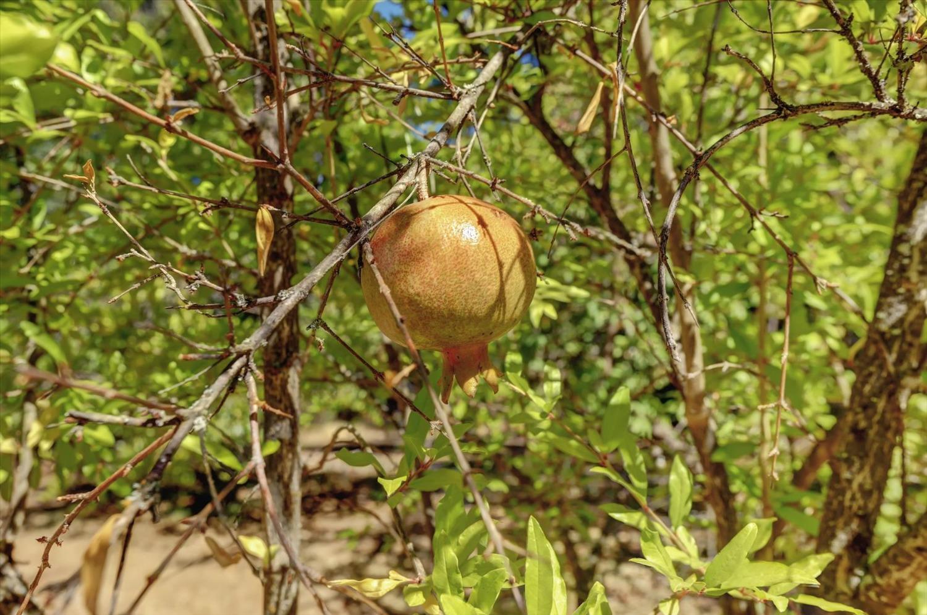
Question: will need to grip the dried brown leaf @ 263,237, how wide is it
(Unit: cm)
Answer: 0.8 cm

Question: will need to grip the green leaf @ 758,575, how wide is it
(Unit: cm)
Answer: 1.4 cm

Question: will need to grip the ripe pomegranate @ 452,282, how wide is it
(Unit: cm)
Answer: 8.1 cm

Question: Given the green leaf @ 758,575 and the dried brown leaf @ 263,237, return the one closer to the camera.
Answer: the dried brown leaf

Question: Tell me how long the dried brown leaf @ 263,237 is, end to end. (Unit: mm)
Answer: 32 mm

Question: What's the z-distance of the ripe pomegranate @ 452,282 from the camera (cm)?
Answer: 36.5 cm

